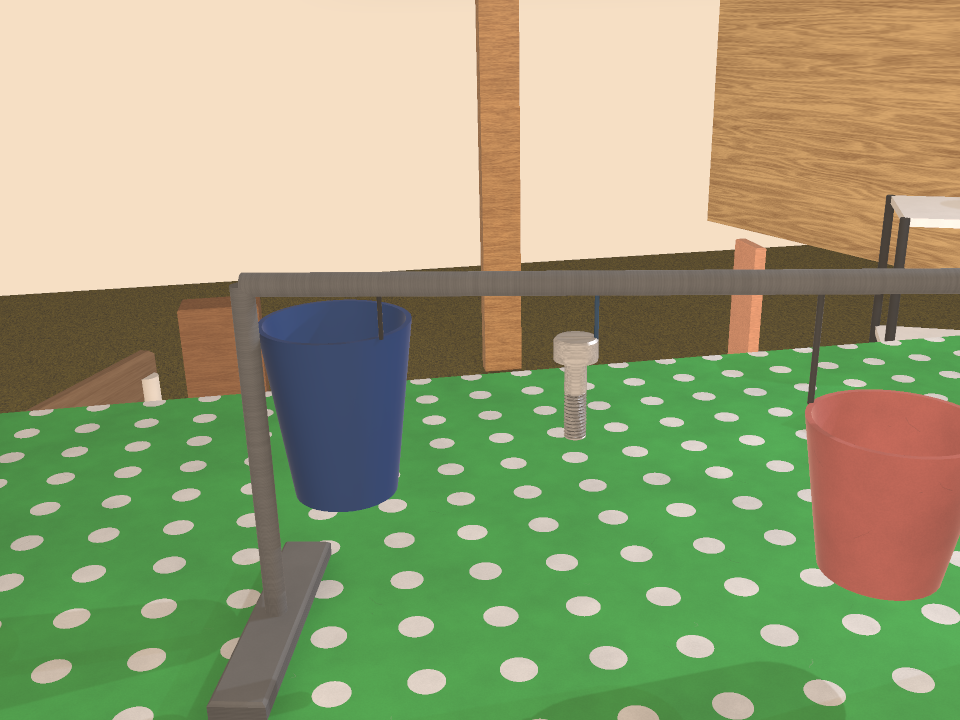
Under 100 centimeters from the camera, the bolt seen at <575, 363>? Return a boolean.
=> true
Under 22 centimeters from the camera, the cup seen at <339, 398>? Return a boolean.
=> false
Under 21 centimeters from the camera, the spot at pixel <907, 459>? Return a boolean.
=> false
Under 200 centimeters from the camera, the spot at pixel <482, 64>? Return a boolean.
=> false
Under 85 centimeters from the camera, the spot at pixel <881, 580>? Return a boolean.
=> true
